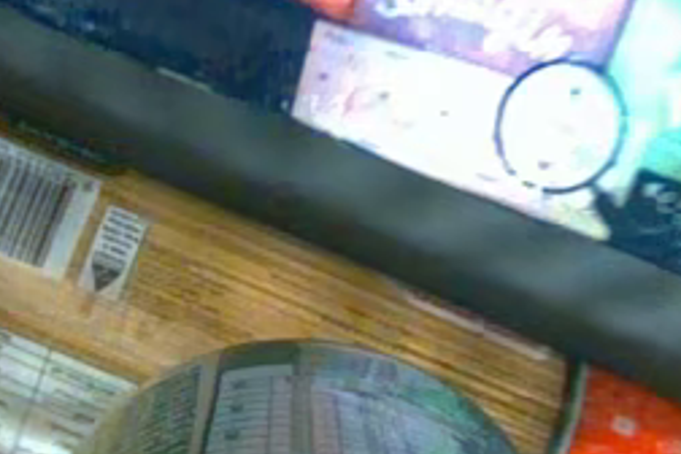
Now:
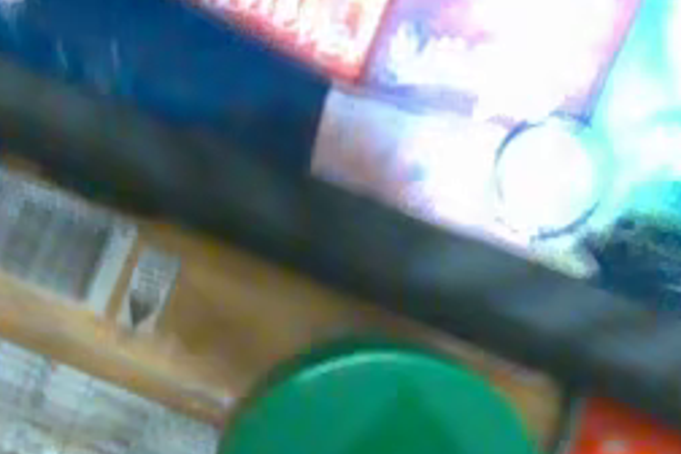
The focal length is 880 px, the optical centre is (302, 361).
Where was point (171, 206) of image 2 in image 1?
[139, 159]
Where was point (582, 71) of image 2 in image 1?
[599, 5]
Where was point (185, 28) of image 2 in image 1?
out of view
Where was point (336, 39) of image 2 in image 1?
out of view
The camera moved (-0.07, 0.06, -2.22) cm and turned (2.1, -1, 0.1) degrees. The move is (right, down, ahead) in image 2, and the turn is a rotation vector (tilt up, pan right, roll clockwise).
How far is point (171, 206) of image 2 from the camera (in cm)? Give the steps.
In image 1: (139, 159)
Lens distortion: small
Without the rotation = (139, 159) rotated by (-2.1, 1, -0.1) degrees = (156, 194)
Parallax in x = 156 - 171 = -15 px
Pixels from centre = 156 - 302 = -146 px
Depth = (focal length · move right - pixels from centre · move ahead) / parallax = (880 · (-0.07) - (-146) · (-2.22)) / (-15) = (-61.6 - 324.12) / (-15) = -385.72 / (-15) = 25.7 cm
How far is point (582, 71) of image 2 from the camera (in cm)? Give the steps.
In image 1: (599, 5)
Lens distortion: small
Without the rotation = (599, 5) rotated by (-2.1, 1, -0.1) degrees = (611, 39)
Parallax in y = 39 - 71 = -32 px
Pixels from centre = 39 - 361 = -322 px
Depth = (focal length · move down - pixels from centre · move ahead) / parallax = (880 · 0.06 - (-322) · (-2.22)) / (-32) = (52.8 - 714.84) / (-32) = -662.04 / (-32) = 20.7 cm
